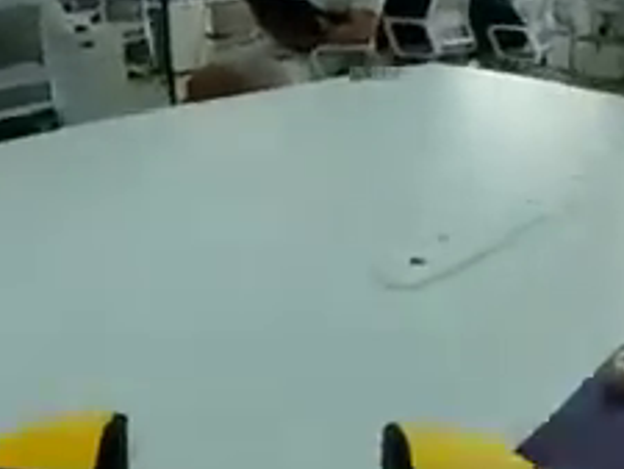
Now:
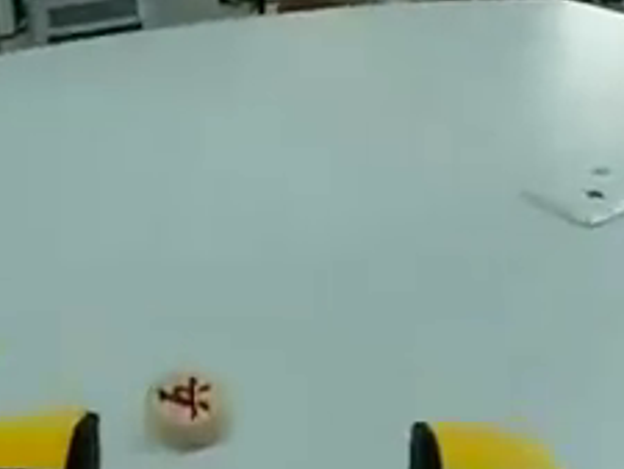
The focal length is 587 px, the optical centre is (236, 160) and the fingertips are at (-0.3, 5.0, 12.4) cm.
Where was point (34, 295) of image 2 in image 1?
out of view
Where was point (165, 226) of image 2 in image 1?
[83, 308]
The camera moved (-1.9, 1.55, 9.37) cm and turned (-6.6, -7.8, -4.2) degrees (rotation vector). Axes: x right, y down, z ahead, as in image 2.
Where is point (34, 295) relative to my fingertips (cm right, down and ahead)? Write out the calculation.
Same point in image 1: out of view, so can't triangulate
Depth ≈ 24.1 cm
Right of the camera ≈ -8.8 cm
Down from the camera ≈ 5.9 cm
Offset = (right, down, depth) − fingertips = (-8.8, 5.9, 24.1) − (-0.3, 5.0, 12.4) = (-8.5, 0.9, 11.7) cm
Between the fingers? no
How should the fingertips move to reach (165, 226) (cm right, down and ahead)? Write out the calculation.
Same point in image 1: (83, 308)
Lens distortion: small
Without the rotation = (83, 308) rotated by (6.6, 7.8, 4.2) degrees = (161, 227)
Disparity in x = 161 − 165 = -4 px, too small to triangulate
Depth ≈ 29.3 cm
Right of the camera = (x − centre x) × depth ÷ focal length = (165 − 236) × 29.3 ÷ 587 = -3.5 cm
Down from the camera = (y − centre y) × depth ÷ focal length = (226 − 160) × 29.3 ÷ 587 = 3.3 cm
Offset = (right, down, depth) − fingertips = (-3.5, 3.3, 29.3) − (-0.3, 5.0, 12.4) = (-3.2, -1.7, 16.9) cm
Between the fingers? no
